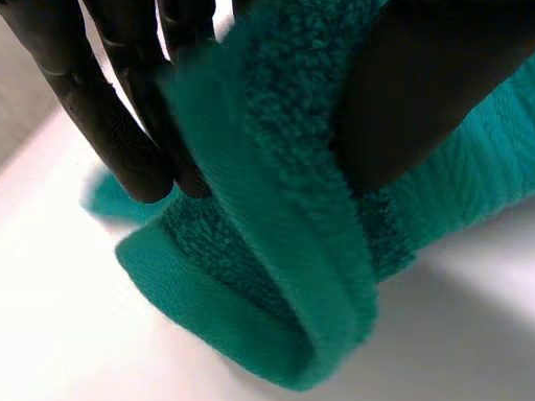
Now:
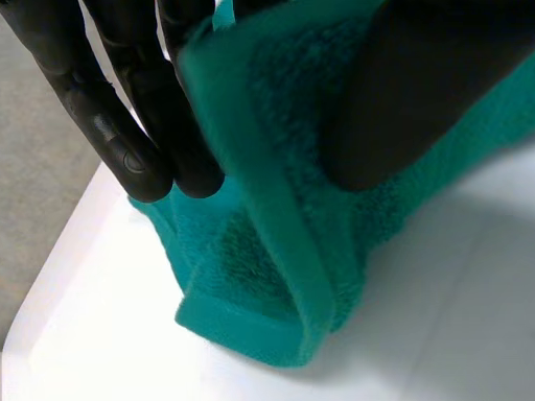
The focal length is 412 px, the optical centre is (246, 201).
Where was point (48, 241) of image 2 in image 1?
out of view
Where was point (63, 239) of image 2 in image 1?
[3, 176]
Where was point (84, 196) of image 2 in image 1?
[34, 138]
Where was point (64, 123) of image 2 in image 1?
[28, 58]
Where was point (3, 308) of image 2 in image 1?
out of view
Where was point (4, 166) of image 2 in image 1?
out of view
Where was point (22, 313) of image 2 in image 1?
out of view
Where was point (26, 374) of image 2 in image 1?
out of view
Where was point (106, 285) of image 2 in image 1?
[36, 245]
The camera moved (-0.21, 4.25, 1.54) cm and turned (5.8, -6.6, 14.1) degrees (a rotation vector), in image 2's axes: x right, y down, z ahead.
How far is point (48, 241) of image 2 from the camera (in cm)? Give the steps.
Match in image 1: out of view, so can't triangulate
Estimated depth ≈ 58.9 cm
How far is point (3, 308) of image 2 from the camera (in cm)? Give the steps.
Match in image 1: out of view, so can't triangulate
Estimated depth ≈ 57.6 cm
